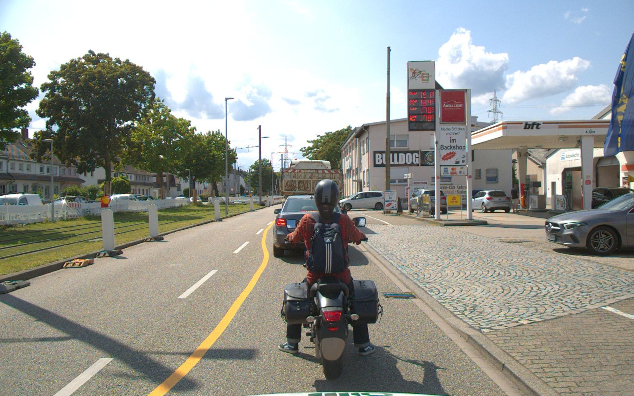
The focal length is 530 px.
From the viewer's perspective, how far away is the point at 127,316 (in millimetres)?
6833

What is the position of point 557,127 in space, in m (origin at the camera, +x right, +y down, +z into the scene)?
(12.64, -3.47, 28.66)

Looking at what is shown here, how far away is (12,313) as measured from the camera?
7.28 metres

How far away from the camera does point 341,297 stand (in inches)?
177

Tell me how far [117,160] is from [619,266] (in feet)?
141

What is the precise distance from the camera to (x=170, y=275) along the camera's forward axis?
10.3m

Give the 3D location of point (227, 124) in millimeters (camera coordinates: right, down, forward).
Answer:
(-7426, -5219, 41575)

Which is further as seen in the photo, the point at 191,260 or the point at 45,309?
the point at 191,260

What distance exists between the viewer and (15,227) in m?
26.0

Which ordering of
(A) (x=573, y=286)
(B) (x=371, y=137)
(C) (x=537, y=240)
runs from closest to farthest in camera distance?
(A) (x=573, y=286) → (C) (x=537, y=240) → (B) (x=371, y=137)

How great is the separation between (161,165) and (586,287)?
2034 inches

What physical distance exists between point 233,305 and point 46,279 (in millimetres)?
5168

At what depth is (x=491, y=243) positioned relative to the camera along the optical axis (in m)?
14.9

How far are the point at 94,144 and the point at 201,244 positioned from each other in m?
24.7

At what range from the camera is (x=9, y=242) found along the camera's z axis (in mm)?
19089

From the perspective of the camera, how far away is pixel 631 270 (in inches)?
369

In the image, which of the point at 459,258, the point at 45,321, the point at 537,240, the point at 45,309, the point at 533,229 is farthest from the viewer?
the point at 533,229

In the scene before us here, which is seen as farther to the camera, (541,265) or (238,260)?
(238,260)

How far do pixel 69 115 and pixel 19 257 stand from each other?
27.6 metres

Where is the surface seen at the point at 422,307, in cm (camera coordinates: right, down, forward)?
(139, 149, 740)

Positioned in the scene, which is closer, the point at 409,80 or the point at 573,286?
the point at 573,286

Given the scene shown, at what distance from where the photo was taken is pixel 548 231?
1313cm

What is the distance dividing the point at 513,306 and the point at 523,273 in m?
2.63
